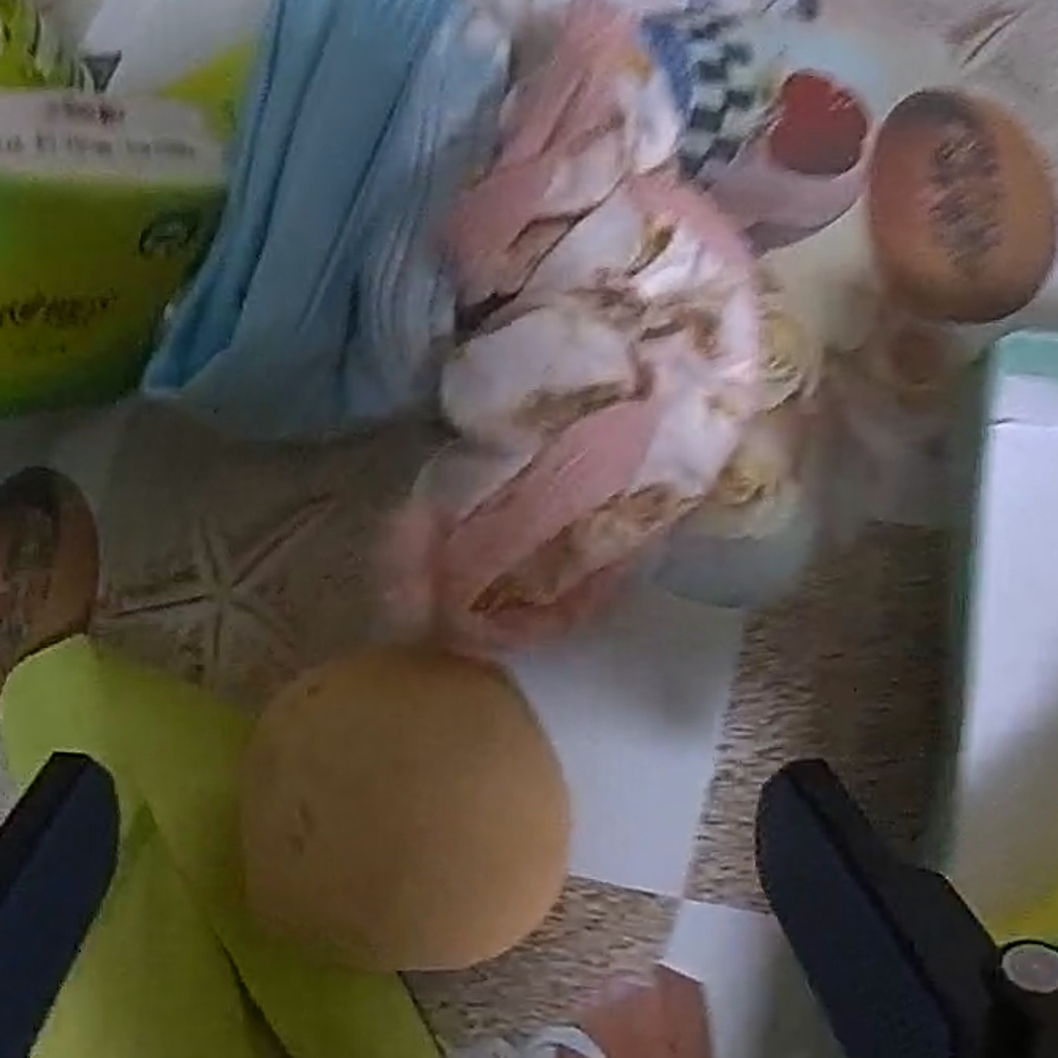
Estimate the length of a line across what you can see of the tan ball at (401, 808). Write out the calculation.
True size ~ 4.8 cm
Edges: (241, 808), (569, 808)
Size in pixels = 569 - 241 = 328 px
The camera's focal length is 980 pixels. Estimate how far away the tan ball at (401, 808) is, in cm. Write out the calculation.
Distance = focal length * true size / size in pixels = 980 * 4.8 / 328 = 14.3 cm
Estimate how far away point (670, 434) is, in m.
0.15
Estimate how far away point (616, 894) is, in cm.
14.5
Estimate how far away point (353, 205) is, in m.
0.14
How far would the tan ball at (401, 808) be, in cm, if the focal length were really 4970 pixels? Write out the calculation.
Distance = focal length * true size / size in pixels = 4970 * 4.8 / 328 = 72.7 cm
